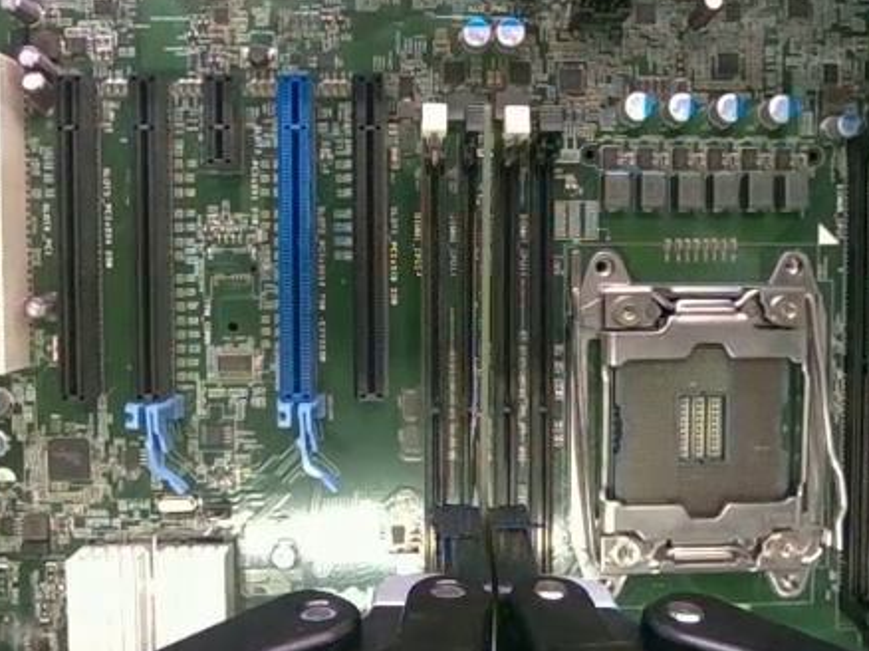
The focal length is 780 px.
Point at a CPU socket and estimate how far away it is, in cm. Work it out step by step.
Position in the image: (705, 465)
Edge pixels: (706, 569), (709, 285)
Apparent span = √((709 - 706)² + (569 - 285)²) = 284 px
True span ≈ 8.4 cm
Distance = focal length × true span / apparent span = 780 × 8.4 / 284 = 23.1 cm
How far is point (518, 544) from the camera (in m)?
0.133
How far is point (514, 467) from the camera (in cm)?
22.9
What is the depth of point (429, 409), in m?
0.227
